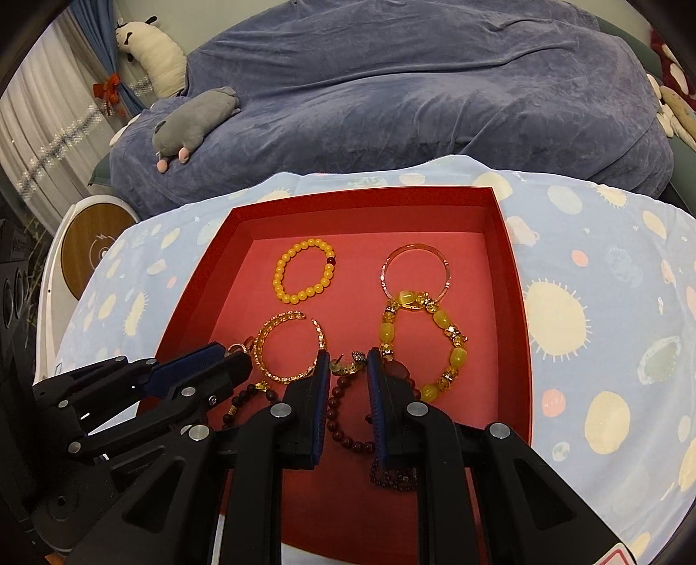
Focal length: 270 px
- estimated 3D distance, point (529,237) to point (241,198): 36 centimeters
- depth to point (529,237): 19 centimeters
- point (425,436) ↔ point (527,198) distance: 26 centimeters
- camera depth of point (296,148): 67 centimeters
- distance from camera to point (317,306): 21 centimeters
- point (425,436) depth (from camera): 7 centimeters
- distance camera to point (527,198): 22 centimeters
